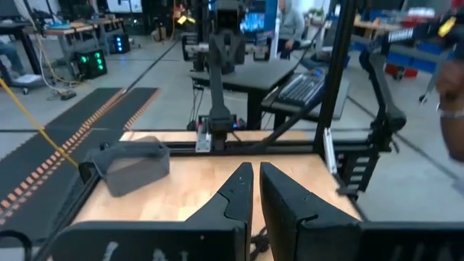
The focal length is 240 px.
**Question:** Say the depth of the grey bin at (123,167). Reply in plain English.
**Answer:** The grey bin at (123,167) sits 65 cm from the camera.

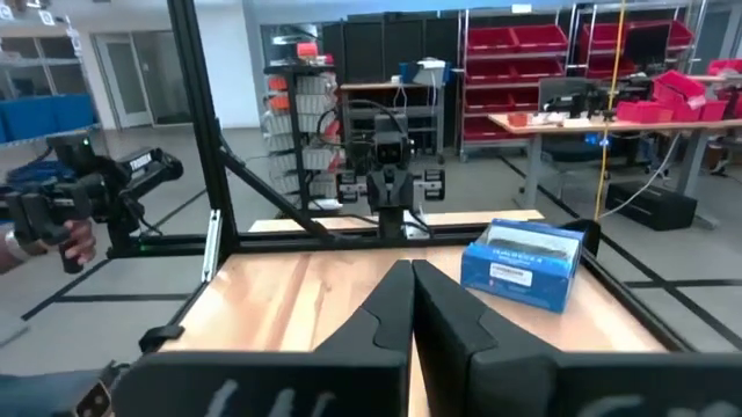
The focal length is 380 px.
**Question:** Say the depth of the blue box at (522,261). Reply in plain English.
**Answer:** The blue box at (522,261) sits 59 cm from the camera.

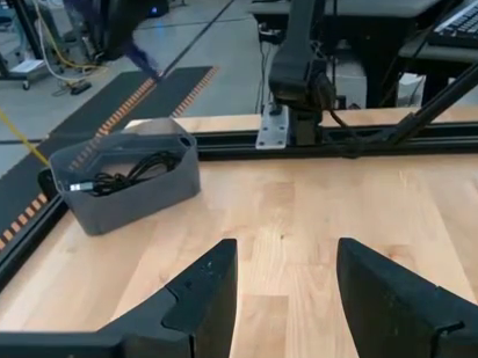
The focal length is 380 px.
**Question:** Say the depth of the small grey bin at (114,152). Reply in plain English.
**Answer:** The small grey bin at (114,152) sits 59 cm from the camera.

